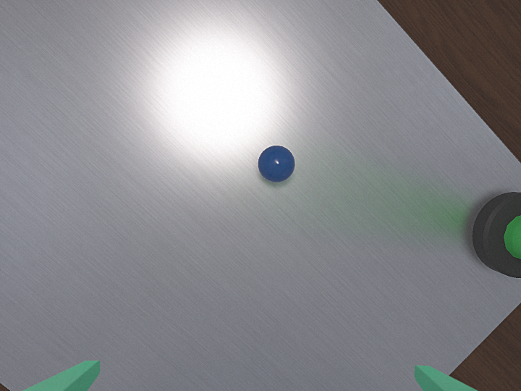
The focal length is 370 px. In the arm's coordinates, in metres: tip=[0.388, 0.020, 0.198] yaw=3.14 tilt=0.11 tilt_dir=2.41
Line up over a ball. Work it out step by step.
Ball: pixel (276, 164)
Spot straight below the gripper: (238, 227)
Error right in the image ≈ 0.034 m
Error up in the image ≈ 0.065 m
Image right, in the arm's axes = (cos(yaw), sin(yaw)) = (cos(3.14), sin(3.14)) = (-1.000, 0.002)
Image up, in the arm's axes = (-sin(yaw), cos(yaw)) = (-0.002, -1.000)
Move = error right × image right + error up × image up = 0.034 × (-1.000, 0.002) + 0.065 × (-0.002, -1.000) = (-0.034, -0.065) m
New position = tip + move = (0.388, 0.020) + (-0.034, -0.065) = (0.354, -0.045) m
Length of the move = √((-0.034)² + (-0.065)²) = 0.073 m
Already lined up (within 0.02 m)? 0.073 ≥ 0.02, so no
